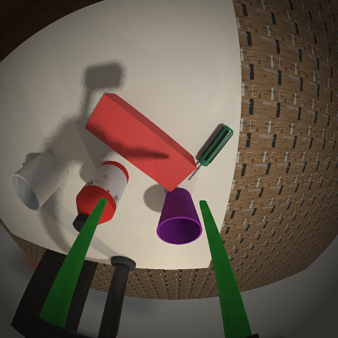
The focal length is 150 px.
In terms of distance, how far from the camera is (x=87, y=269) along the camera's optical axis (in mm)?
1089

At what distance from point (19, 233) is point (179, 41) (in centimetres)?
102.4

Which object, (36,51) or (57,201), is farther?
(57,201)

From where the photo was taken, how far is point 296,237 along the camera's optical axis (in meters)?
1.72

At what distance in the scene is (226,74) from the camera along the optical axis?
19.4 centimetres

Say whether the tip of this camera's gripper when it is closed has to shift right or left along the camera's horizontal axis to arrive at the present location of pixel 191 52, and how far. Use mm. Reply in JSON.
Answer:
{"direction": "right", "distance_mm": 51}

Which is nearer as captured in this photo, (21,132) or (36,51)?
(36,51)

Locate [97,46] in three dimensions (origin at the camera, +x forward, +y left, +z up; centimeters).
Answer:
(17.1, 11.3, 19.7)

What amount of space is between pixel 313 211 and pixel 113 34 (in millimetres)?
2664

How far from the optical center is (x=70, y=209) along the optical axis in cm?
34.1

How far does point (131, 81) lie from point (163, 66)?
54 millimetres

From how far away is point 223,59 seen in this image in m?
0.18

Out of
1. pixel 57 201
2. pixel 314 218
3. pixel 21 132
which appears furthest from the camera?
pixel 314 218

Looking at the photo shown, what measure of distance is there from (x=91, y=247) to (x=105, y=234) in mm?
127

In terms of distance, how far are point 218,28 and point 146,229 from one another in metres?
0.44

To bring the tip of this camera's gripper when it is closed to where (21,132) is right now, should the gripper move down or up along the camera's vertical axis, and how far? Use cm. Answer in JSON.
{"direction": "up", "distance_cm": 11.7}

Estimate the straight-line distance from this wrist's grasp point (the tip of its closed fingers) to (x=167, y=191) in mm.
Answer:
167

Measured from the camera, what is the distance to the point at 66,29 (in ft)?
0.47

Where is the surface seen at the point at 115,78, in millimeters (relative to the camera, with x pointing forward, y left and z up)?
(200, 82, 142)

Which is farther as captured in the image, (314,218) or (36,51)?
(314,218)

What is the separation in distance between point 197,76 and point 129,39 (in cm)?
12.2

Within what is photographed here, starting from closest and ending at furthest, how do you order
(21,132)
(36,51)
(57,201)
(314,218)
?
(36,51) < (21,132) < (57,201) < (314,218)

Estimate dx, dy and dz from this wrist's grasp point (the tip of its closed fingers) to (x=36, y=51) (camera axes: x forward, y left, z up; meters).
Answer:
(0.021, 0.244, 0.264)

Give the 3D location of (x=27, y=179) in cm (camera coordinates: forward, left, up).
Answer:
(18.6, 24.5, -1.9)

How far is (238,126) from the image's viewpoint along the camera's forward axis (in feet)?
0.77

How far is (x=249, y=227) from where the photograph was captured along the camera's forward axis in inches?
59.81

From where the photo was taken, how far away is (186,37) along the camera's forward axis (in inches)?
6.63
